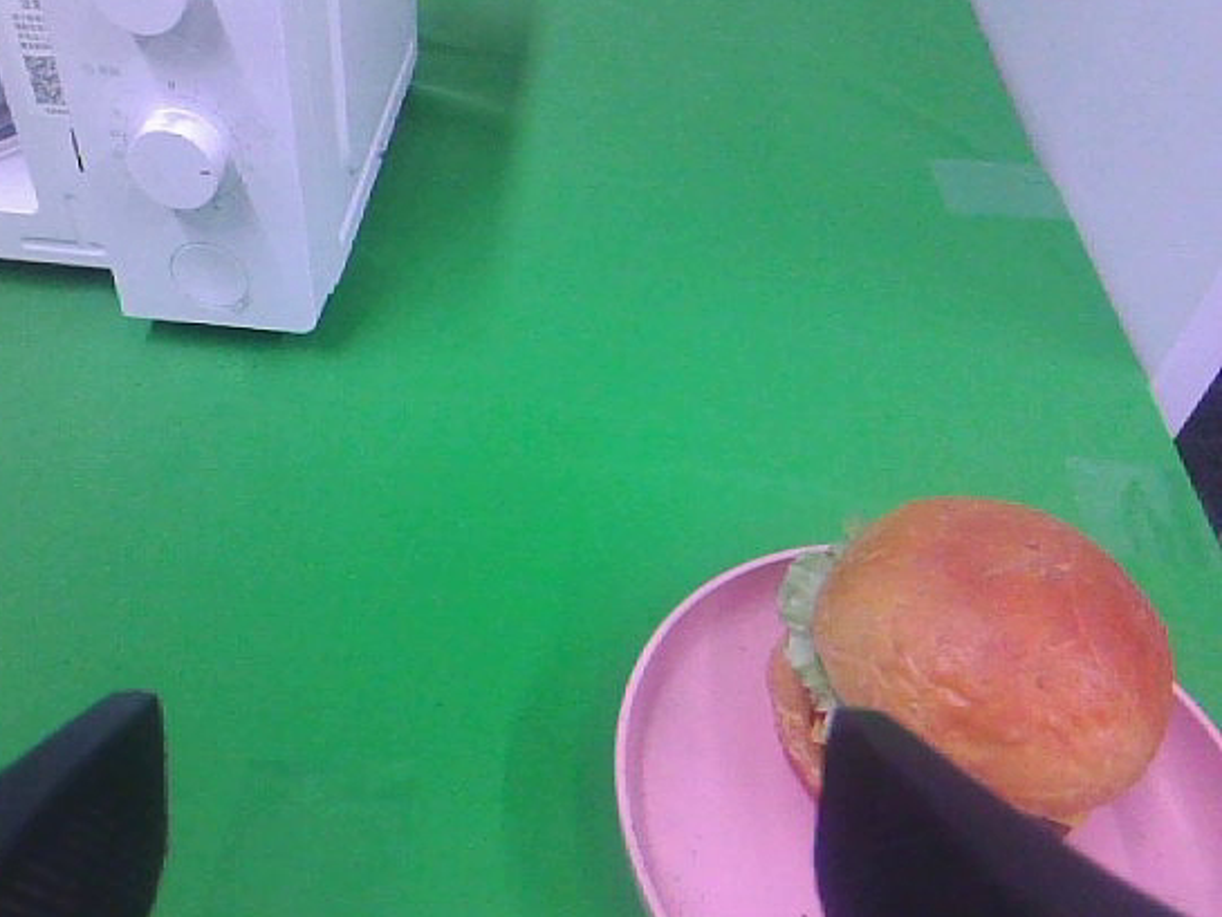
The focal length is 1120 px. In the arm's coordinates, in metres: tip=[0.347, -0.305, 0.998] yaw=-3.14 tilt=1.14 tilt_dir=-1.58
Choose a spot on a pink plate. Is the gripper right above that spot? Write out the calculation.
Pink plate: pixel (707, 774)
Going straight down, the gripper lands: below the image
Error right in the image ~ 0.081 m
Error up in the image ~ 0.133 m
Image right, in the arm's axes = (cos(yaw), sin(yaw)) = (cos(-3.14), sin(-3.14)) = (-1.000, -0.002)
Image up, in the arm's axes = (-sin(yaw), cos(yaw)) = (0.002, -1.000)
Move = error right * image right + error up * image up = 0.081 * (-1.000, -0.002) + 0.133 * (0.002, -1.000) = (-0.081, -0.133) m
New position = tip + move = (0.347, -0.305) + (-0.081, -0.133) = (0.266, -0.438) m
Distance to move = sqrt((-0.081)**2 + (-0.133)**2) = 0.156 m
Lined up (within 0.02 m)? 0.156 >= 0.02, so no
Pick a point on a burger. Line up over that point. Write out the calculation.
Burger: pixel (976, 651)
Going straight down, the gripper lands: below the image
Error right in the image ~ 0.135 m
Error up in the image ~ 0.118 m
Image right, in the arm's axes = (cos(yaw), sin(yaw)) = (cos(-3.14), sin(-3.14)) = (-1.000, -0.002)
Image up, in the arm's axes = (-sin(yaw), cos(yaw)) = (0.002, -1.000)
Move = error right * image right + error up * image up = 0.135 * (-1.000, -0.002) + 0.118 * (0.002, -1.000) = (-0.135, -0.118) m
New position = tip + move = (0.347, -0.305) + (-0.135, -0.118) = (0.212, -0.423) m
Distance to move = sqrt((-0.135)**2 + (-0.118)**2) = 0.179 m
Lined up before the move (within 0.02 m)? 0.179 >= 0.02, so no
